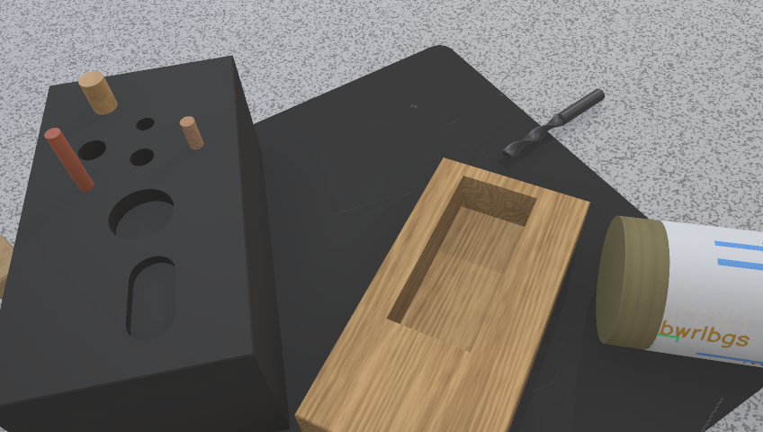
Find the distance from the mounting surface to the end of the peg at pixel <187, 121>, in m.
0.013 metres
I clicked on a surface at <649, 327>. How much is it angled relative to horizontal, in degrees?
71 deg
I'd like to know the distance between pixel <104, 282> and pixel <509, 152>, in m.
0.200 metres
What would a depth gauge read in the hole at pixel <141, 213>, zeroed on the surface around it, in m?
0.007 metres
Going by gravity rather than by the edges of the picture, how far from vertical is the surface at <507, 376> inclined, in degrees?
90 deg
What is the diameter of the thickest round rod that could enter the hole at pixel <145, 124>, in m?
0.008 metres
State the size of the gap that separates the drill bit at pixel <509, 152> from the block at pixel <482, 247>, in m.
0.034 metres
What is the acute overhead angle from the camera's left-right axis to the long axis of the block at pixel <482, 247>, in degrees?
64 deg
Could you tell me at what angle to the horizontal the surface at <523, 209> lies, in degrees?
90 deg
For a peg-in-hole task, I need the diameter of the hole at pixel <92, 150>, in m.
0.011 metres
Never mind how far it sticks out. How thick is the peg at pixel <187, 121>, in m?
0.006 metres
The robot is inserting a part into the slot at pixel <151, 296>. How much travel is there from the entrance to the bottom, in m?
0.004 metres
